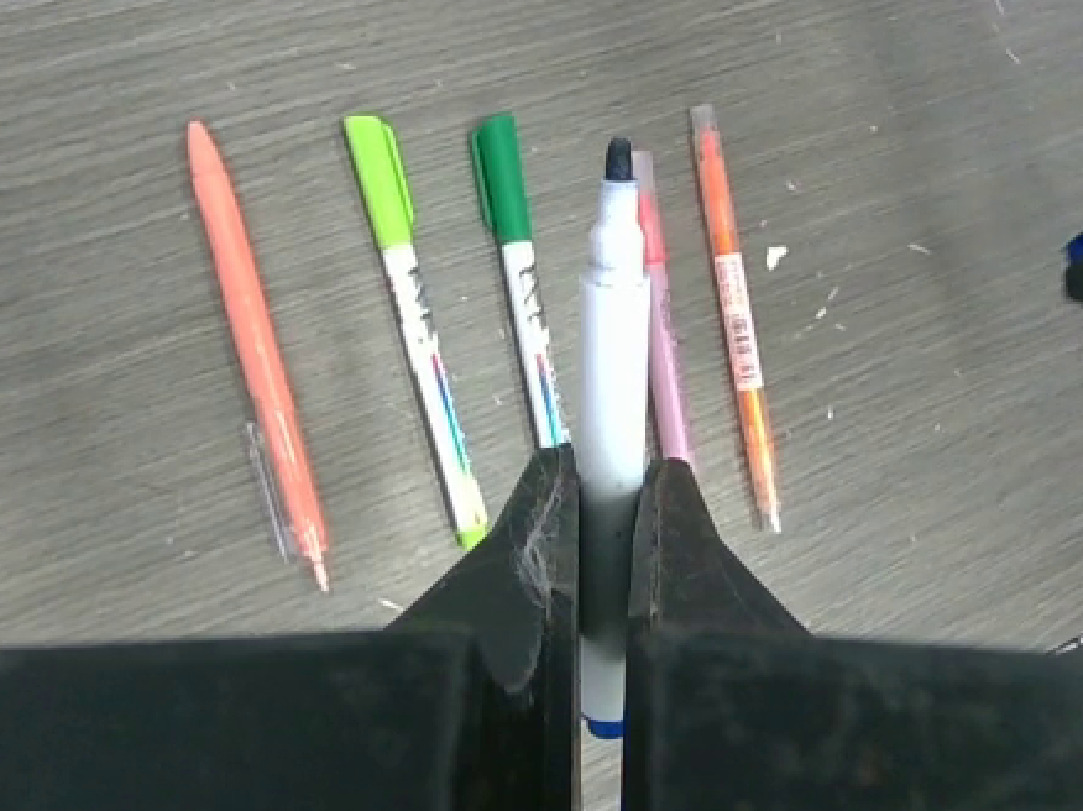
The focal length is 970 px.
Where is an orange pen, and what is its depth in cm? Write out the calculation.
Pixel: (211, 186)
Opposite edges: (194, 121), (323, 588)
Span in the image = sqrt((323 - 194)^2 + (588 - 121)^2) = 484 px
Real span: about 14.5 cm
Distance from the camera = focal length * real span / span in the image = 970 * 14.5 / 484 = 29.1 cm
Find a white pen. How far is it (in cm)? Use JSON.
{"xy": [614, 416], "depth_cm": 12.2}
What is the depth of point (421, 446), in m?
0.31
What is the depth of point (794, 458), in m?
0.36
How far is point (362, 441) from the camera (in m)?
0.31
